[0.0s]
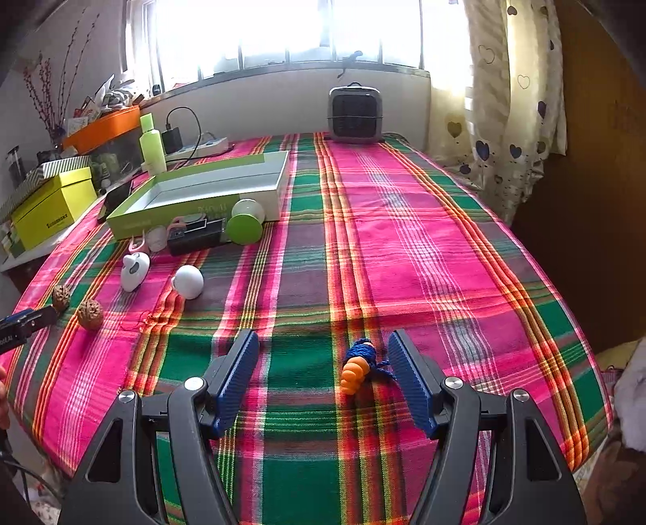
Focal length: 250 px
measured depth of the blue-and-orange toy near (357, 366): 0.119 meters
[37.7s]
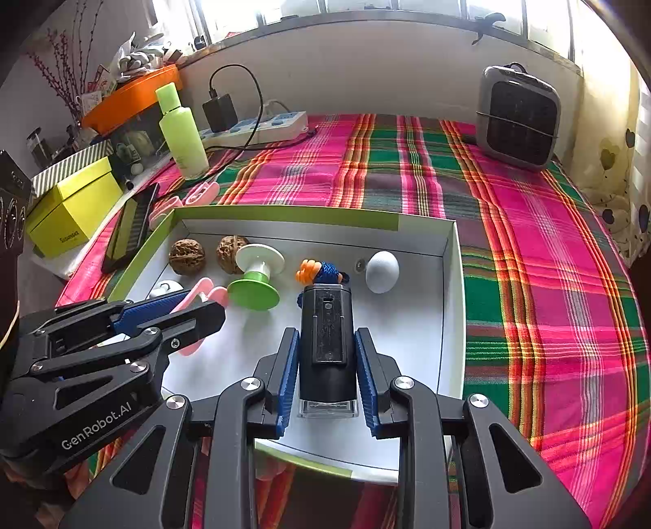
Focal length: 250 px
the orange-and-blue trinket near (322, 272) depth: 0.151 meters
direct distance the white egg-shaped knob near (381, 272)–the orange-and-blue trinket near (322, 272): 0.036 meters
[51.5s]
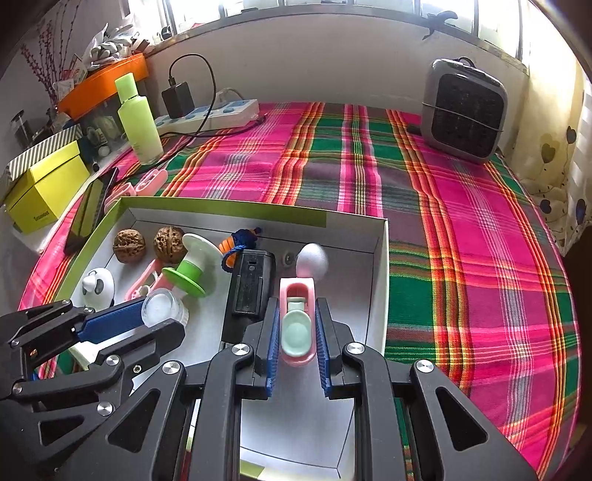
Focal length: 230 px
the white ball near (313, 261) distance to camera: 0.128 meters
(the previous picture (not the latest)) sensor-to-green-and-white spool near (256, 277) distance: 0.147 meters
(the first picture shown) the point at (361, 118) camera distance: 0.448 meters
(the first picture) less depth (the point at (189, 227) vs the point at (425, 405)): the point at (425, 405)
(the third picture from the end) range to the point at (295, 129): 0.660 meters
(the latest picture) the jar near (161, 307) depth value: 0.115 meters
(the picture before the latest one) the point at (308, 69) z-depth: 0.388 meters
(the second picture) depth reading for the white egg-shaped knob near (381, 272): 0.143 meters
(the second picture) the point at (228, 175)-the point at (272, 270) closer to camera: the point at (272, 270)
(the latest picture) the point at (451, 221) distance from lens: 0.167 meters
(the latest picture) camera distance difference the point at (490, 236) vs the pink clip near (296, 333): 0.052 meters
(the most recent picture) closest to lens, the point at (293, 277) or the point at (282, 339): the point at (282, 339)
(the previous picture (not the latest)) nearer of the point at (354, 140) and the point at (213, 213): the point at (213, 213)
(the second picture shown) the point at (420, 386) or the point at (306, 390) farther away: the point at (306, 390)
